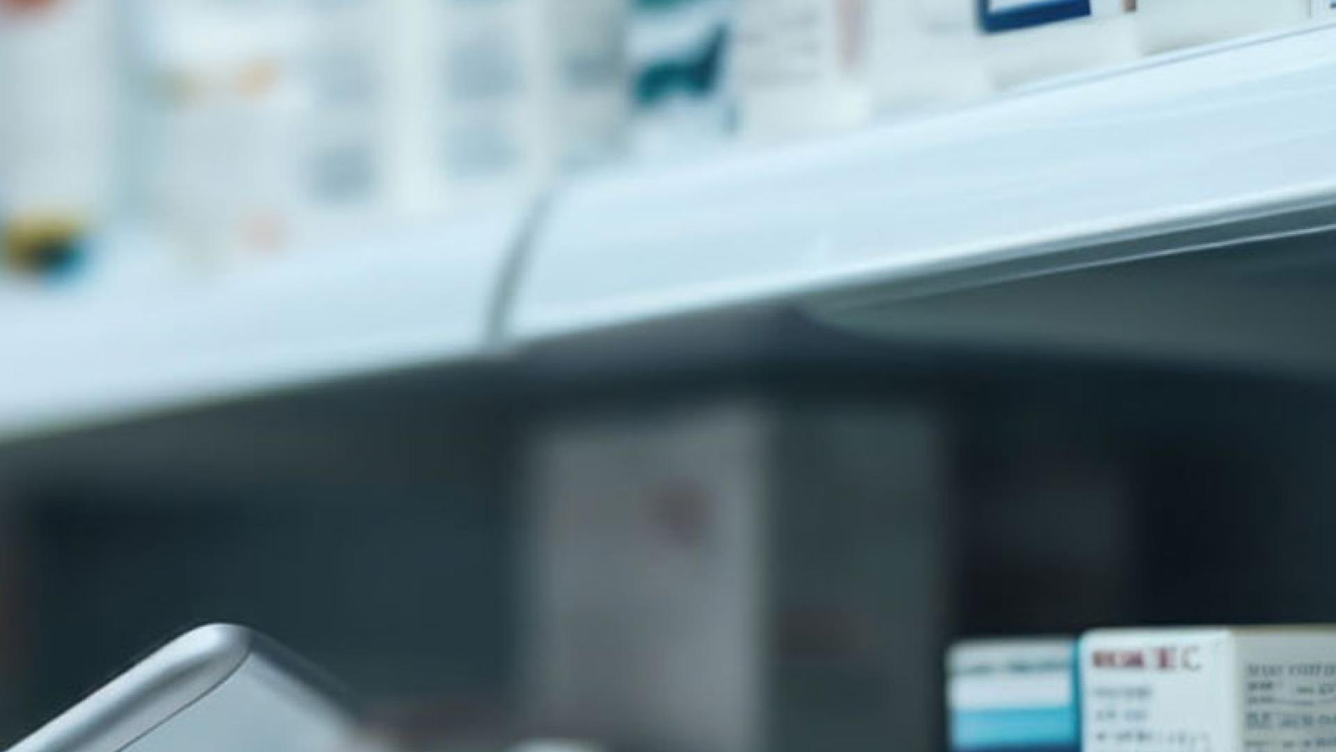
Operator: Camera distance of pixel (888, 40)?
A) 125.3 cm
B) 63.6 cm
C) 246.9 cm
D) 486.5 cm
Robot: B)
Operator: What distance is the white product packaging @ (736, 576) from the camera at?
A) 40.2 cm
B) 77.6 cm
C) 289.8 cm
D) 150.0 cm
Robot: B)
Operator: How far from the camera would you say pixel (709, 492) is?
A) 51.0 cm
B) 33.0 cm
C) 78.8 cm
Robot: C)
